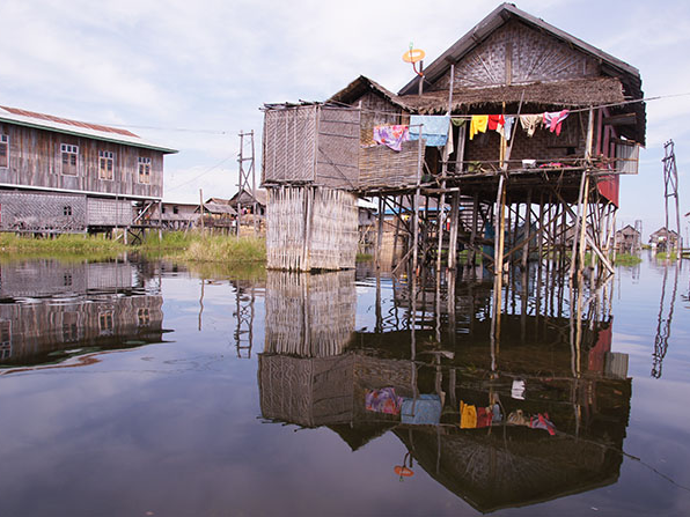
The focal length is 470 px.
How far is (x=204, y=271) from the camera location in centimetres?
1578

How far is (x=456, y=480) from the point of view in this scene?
8.24 ft

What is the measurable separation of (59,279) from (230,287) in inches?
167

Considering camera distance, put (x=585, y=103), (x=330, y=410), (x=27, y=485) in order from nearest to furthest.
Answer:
1. (x=27, y=485)
2. (x=330, y=410)
3. (x=585, y=103)

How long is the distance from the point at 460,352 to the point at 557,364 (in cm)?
100

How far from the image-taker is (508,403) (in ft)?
11.7

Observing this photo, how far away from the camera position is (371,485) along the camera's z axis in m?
2.44

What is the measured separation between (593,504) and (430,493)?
2.63 feet

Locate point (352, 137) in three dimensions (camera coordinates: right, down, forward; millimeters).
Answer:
(257, -4036, 15587)

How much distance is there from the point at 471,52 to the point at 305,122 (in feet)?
24.0

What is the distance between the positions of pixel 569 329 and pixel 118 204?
27534mm

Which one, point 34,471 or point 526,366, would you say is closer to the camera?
point 34,471

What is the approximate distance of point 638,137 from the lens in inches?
782

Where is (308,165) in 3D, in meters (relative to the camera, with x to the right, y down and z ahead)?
(-1.15, -2.94, 14.94)

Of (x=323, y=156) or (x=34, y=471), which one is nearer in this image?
(x=34, y=471)

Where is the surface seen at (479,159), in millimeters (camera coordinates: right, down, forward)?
(4928, -3635, 16968)

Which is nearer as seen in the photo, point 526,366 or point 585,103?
point 526,366

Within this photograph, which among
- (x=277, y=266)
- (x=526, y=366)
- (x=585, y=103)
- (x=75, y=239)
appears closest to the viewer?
(x=526, y=366)

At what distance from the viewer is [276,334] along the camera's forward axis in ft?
19.3

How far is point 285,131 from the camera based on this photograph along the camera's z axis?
15.4m

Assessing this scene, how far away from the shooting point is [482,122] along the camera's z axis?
46.0 feet

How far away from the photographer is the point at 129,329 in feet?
19.9

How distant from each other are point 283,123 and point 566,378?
515 inches
